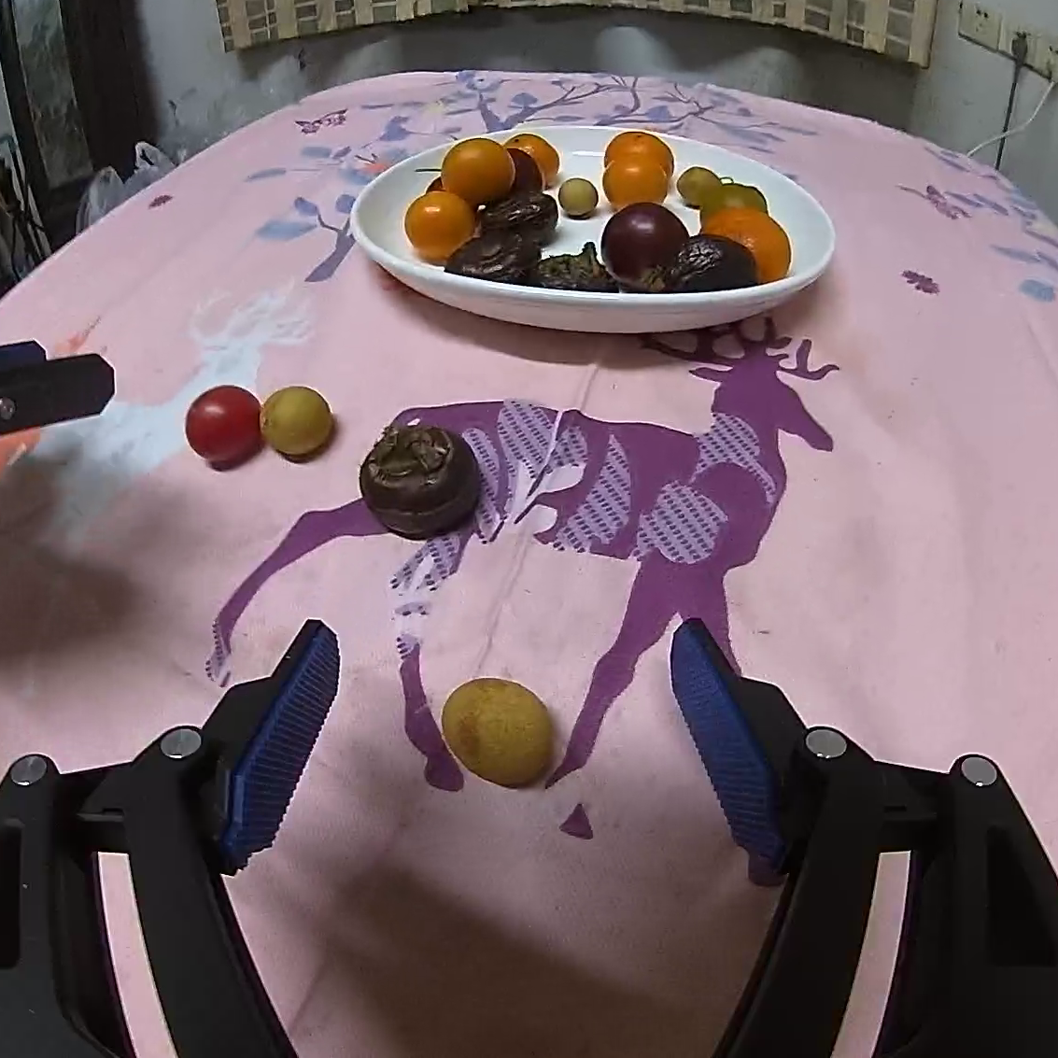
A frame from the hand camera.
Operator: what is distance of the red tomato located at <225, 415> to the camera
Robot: 194 mm
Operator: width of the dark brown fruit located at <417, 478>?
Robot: 37 mm
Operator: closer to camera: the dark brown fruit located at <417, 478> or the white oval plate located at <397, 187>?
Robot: The dark brown fruit
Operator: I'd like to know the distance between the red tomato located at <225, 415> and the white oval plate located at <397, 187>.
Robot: 196 mm
